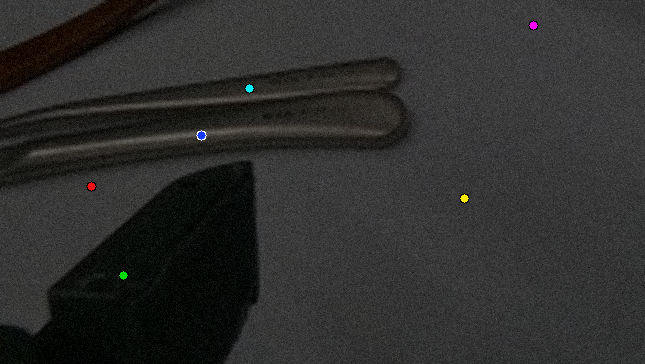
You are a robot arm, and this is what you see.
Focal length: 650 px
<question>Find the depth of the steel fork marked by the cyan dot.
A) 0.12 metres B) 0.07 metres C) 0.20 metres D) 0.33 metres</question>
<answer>C)</answer>
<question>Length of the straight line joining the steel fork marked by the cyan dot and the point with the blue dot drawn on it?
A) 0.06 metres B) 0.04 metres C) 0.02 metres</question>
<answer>C)</answer>
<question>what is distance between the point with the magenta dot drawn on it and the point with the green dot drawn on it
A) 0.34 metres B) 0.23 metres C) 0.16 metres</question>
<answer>C)</answer>
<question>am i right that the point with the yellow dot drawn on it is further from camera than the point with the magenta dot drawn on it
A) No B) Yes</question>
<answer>A)</answer>
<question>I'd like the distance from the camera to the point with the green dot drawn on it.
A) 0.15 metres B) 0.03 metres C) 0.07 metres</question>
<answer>C)</answer>
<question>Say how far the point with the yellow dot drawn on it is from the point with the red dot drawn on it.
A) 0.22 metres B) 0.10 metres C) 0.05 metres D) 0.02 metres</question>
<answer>B)</answer>
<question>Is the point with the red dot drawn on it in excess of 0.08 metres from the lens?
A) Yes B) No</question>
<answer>A)</answer>
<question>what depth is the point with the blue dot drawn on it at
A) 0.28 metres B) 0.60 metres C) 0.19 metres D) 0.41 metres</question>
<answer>C)</answer>
